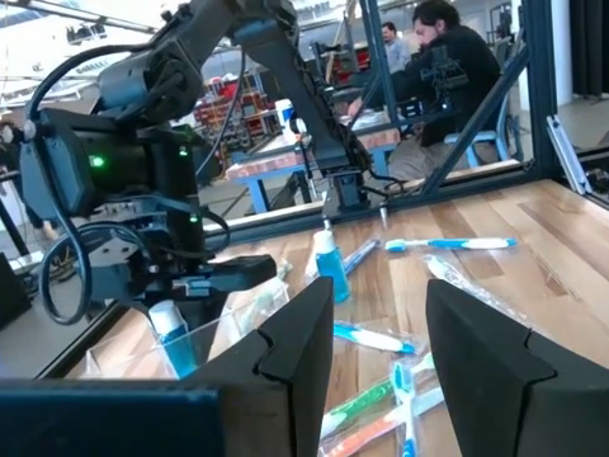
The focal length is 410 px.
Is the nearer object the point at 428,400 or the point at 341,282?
the point at 428,400

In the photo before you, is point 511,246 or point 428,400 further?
point 511,246

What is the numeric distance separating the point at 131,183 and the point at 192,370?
175 mm

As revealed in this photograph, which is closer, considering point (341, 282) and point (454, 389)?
point (454, 389)

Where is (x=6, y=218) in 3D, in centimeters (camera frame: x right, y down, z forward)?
(-265.0, -8.3, 394.6)

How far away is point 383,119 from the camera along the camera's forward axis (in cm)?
192.7

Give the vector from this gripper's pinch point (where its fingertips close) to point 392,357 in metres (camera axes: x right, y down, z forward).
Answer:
(0.063, 0.102, 0.275)

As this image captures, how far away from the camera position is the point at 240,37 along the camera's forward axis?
1.805 ft

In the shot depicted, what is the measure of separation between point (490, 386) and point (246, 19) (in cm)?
55.2

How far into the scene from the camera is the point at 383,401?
32.9 cm

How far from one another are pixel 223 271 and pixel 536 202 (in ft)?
1.714

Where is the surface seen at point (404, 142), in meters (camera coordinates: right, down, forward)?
(0.431, -0.369, 1.741)

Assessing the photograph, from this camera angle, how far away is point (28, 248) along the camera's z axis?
156.12 inches

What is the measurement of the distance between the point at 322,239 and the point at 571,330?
0.269m

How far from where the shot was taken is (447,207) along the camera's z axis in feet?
2.322

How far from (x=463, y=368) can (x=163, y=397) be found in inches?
2.49

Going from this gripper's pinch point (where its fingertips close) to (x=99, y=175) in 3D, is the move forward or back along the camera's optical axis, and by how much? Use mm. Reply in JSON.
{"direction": "forward", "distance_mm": 206}

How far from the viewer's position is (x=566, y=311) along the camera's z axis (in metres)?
0.367

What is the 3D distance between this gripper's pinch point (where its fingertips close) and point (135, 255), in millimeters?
275

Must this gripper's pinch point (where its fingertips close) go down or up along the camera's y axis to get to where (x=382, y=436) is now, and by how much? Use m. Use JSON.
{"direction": "down", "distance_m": 0.135}

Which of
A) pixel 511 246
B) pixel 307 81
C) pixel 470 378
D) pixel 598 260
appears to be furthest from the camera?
pixel 307 81

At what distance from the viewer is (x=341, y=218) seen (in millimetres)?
772

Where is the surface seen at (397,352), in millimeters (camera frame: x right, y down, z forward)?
(90, 119, 386)

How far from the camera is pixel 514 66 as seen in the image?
65.3 cm

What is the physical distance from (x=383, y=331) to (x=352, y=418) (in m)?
0.121

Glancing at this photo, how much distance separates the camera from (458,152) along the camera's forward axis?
715 millimetres

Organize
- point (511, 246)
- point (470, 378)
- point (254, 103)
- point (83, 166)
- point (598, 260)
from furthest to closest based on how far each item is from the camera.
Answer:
point (254, 103) → point (511, 246) → point (598, 260) → point (83, 166) → point (470, 378)
